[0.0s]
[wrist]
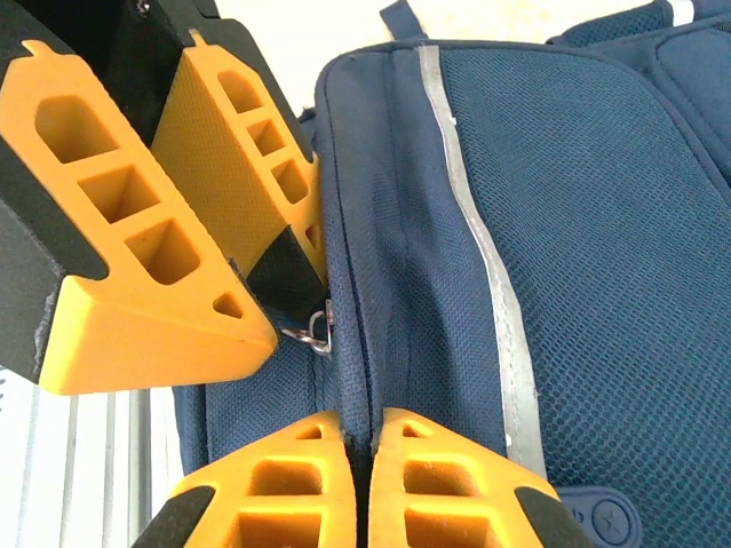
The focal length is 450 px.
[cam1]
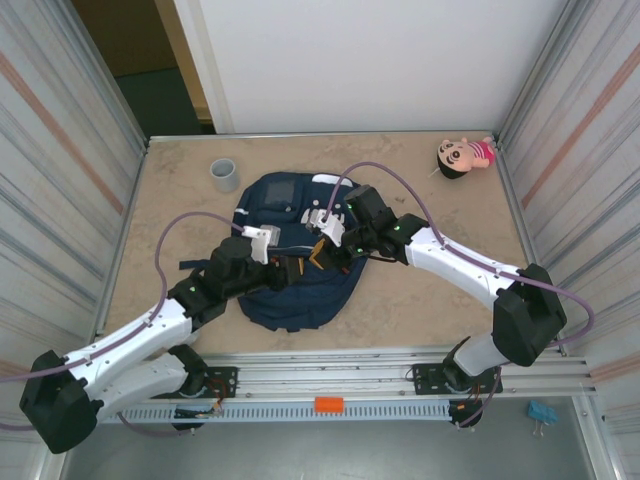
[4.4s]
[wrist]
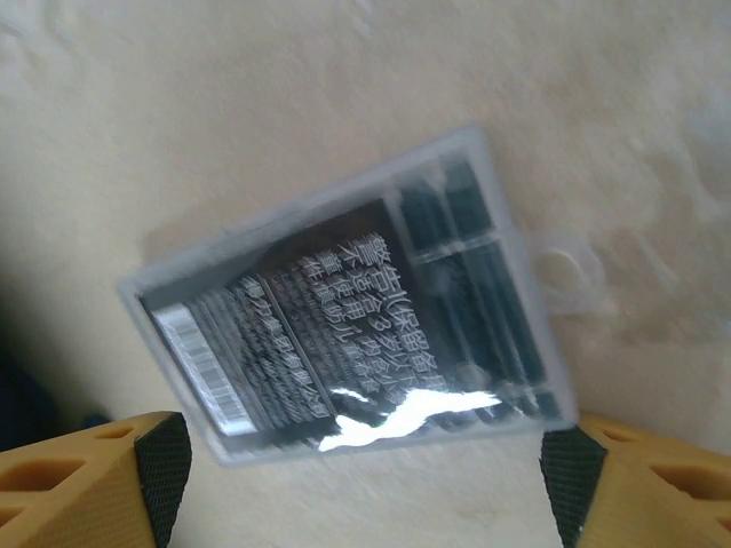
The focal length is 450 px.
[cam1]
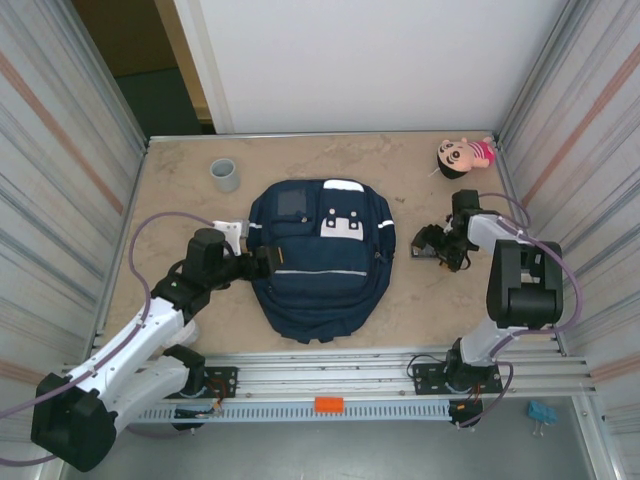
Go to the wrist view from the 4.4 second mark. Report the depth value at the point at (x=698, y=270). 7.3 cm
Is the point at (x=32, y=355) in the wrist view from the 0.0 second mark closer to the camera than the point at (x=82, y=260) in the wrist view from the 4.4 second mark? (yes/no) yes
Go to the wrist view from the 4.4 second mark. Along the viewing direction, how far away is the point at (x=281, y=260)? 8.6 cm
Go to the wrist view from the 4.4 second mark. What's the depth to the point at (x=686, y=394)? 8.1 cm
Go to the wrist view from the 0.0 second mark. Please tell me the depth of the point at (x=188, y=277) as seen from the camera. 7.7 cm
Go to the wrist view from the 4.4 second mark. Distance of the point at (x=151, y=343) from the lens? 10.7 cm
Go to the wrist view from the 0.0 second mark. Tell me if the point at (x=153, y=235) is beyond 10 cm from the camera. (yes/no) no
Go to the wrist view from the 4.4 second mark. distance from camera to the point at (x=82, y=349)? 13.4 cm
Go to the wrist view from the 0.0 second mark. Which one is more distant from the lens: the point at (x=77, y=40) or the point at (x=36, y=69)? the point at (x=77, y=40)
